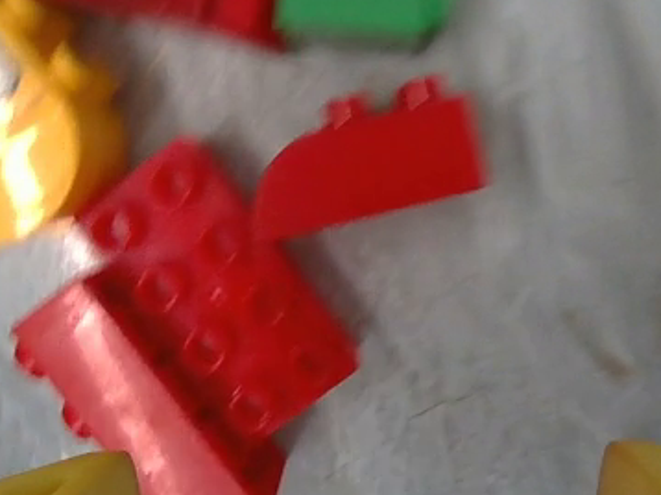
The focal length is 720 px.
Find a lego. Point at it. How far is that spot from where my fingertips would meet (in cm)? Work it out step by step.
Where the fingertips would meet: pixel (370, 482), depth ≈ 9.3 cm
Lego: pixel (370, 163), depth ≈ 14.2 cm
Ahead = object depth - fingertip depth = 14.2 - 9.3 = 4.9 cm
Right of the fingertips ≈ 0.0 cm
Down from the fingertips ≈ -4.4 cm
Total distance = sqrt(ahead^2 + right^2 + down^2) = sqrt(4.9^2 + 0.0^2 + (-4.4)^2) = 6.6 cm
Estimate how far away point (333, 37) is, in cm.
15.1
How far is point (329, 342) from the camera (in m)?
0.153
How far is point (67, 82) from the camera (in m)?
0.145
